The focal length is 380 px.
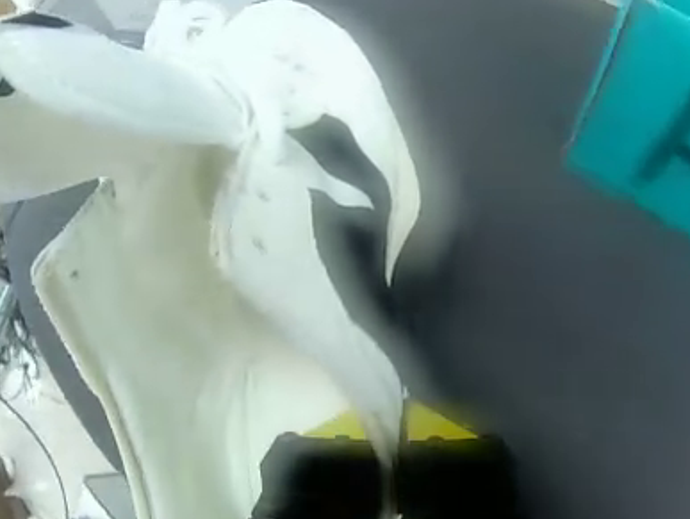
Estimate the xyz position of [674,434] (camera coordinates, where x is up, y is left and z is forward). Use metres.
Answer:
(-0.121, -0.218, 0.160)

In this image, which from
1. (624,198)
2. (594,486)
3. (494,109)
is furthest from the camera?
(494,109)

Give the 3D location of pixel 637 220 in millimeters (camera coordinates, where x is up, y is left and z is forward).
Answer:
(30, -215, 217)

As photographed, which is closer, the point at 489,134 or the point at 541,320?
the point at 541,320

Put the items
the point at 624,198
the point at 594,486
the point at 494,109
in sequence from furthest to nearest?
the point at 494,109, the point at 624,198, the point at 594,486

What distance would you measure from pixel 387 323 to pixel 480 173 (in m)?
0.127

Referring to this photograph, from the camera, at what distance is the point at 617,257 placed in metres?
0.212

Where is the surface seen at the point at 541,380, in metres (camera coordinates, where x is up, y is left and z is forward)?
(-0.076, -0.119, 0.201)

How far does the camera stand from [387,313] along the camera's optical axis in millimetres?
232

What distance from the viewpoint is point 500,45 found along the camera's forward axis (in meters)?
0.300

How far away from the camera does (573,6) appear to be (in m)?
0.308

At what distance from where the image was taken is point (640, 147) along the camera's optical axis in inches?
7.00

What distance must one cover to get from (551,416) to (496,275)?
3.90 inches

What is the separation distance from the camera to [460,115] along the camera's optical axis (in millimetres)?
278

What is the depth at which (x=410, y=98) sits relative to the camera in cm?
29.4

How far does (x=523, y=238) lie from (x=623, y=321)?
92mm

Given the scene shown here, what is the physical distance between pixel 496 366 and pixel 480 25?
327 millimetres

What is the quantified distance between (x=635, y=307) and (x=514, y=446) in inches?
4.96

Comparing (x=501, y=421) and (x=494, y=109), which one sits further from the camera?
(x=494, y=109)

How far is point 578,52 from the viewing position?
28.1 centimetres

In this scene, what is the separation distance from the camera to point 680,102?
0.430 feet

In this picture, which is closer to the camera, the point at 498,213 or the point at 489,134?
the point at 498,213

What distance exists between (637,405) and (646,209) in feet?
0.476
